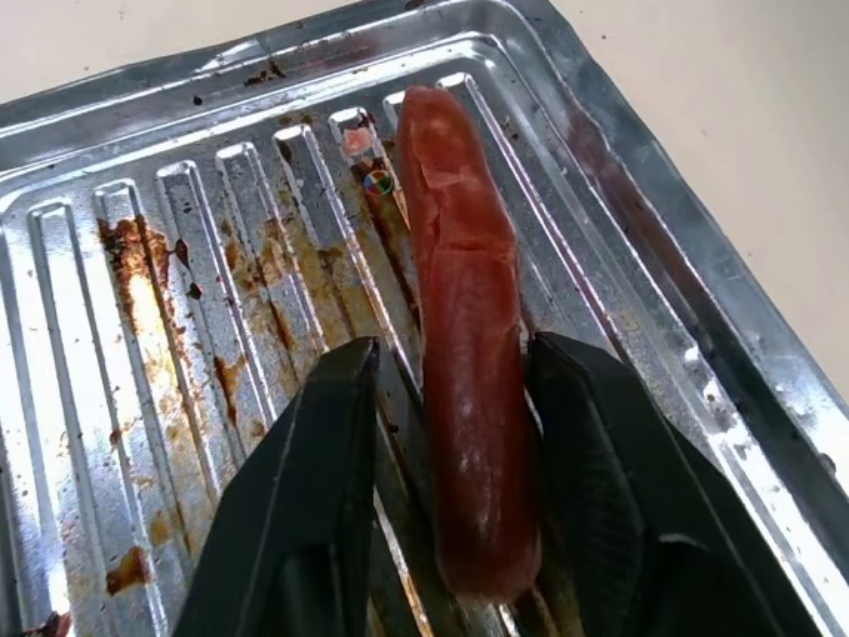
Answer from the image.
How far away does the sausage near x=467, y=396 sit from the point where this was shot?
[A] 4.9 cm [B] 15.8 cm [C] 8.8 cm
C

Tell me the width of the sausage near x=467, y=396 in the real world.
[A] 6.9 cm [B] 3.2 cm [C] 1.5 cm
C

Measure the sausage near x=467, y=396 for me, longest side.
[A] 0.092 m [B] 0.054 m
A

